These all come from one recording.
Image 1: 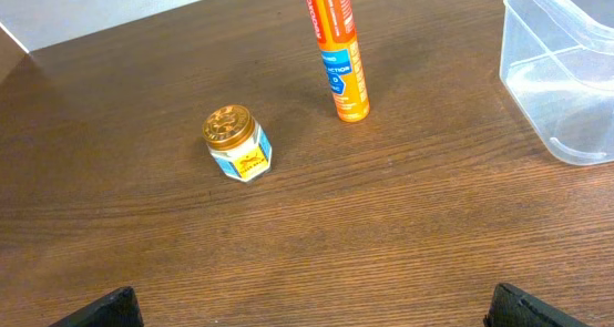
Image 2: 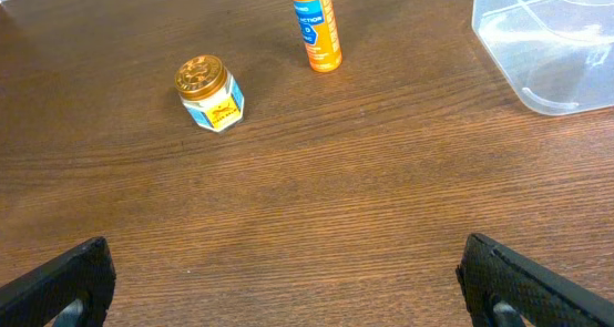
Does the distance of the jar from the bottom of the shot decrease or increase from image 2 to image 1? decrease
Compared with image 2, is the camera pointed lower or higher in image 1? higher
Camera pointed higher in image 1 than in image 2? yes
